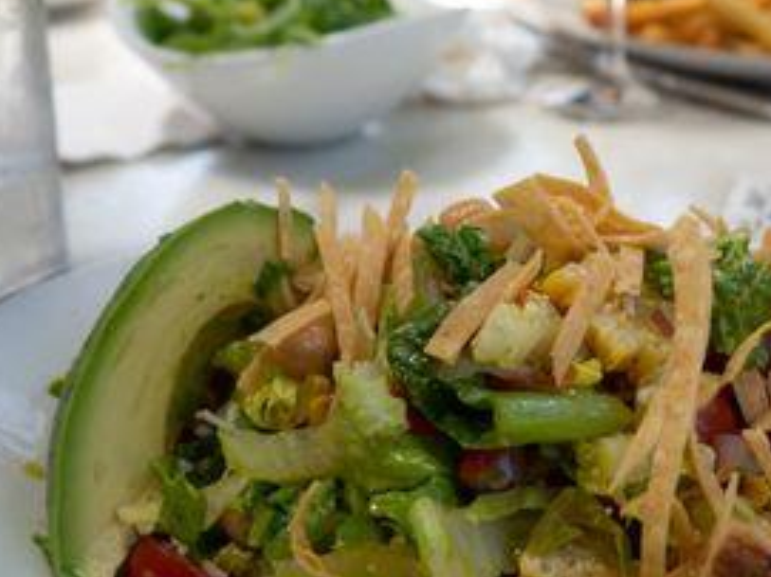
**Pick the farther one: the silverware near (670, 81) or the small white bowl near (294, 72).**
The silverware.

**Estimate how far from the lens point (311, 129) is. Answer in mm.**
870 mm.

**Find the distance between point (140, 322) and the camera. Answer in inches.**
22.2 in.

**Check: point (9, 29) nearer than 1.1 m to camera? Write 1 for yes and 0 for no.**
1

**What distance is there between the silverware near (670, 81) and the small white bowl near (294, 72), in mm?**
198 mm.

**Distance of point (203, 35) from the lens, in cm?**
86.6 cm.

